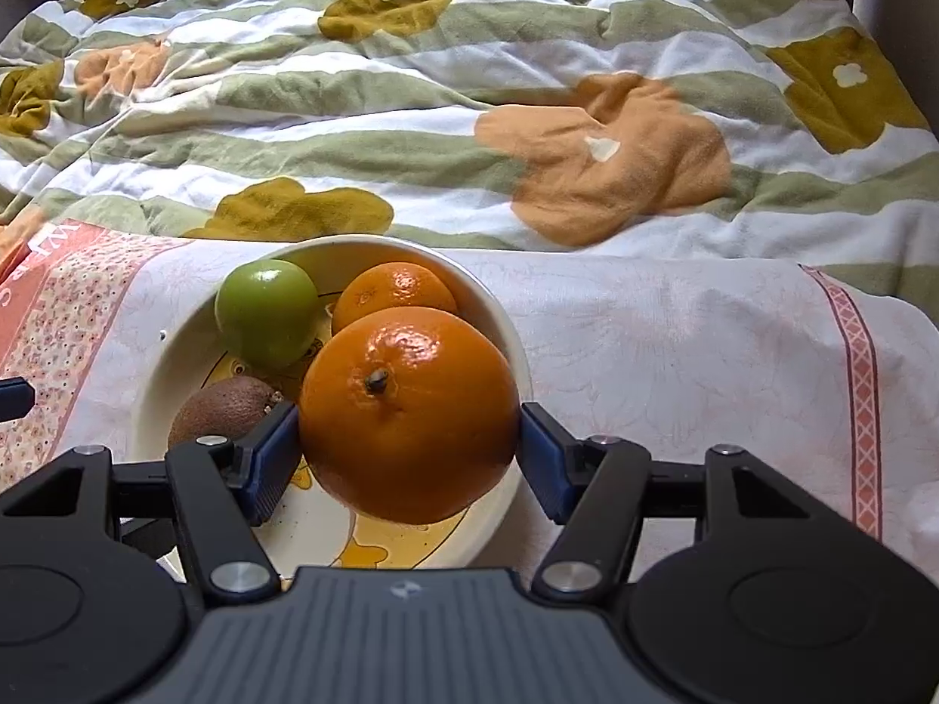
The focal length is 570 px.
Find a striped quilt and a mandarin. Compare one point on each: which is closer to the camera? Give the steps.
Striped quilt: pixel (661, 83), depth ≈ 59.1 cm
Mandarin: pixel (409, 414), depth ≈ 11.9 cm
Comparison: 11.9 < 59.1
Answer: mandarin
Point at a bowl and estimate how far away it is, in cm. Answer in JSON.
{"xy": [313, 529], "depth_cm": 23.9}
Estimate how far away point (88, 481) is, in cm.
7.4
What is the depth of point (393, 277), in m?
0.253
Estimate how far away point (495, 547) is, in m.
0.220
